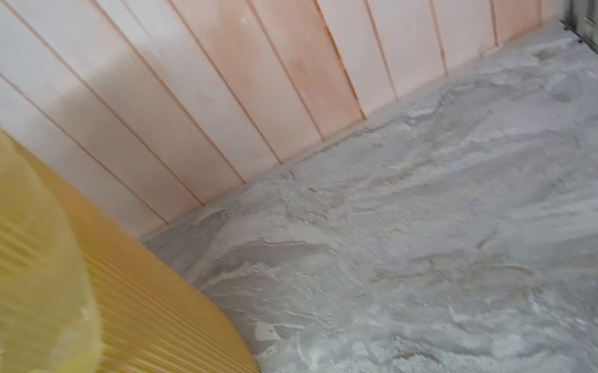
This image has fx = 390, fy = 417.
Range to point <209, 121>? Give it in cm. Approximately 54.2 cm
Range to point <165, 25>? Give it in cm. Approximately 46.3 cm
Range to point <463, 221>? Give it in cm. Approximately 36.7 cm
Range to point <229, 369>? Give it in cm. Approximately 32.7 cm
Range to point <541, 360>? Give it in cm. Approximately 26.3 cm
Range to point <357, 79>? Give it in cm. Approximately 52.1 cm
